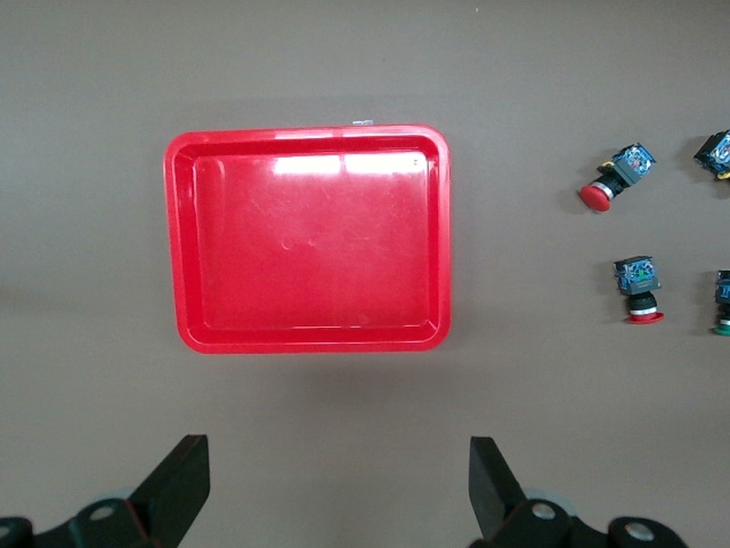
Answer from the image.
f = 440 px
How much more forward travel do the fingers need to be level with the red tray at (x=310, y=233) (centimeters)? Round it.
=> About 39 cm.
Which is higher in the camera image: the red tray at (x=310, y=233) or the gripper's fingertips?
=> The red tray at (x=310, y=233).
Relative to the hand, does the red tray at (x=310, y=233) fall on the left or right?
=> Left.
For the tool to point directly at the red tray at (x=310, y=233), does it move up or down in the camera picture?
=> Up.
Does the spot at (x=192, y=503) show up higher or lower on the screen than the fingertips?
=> Lower.
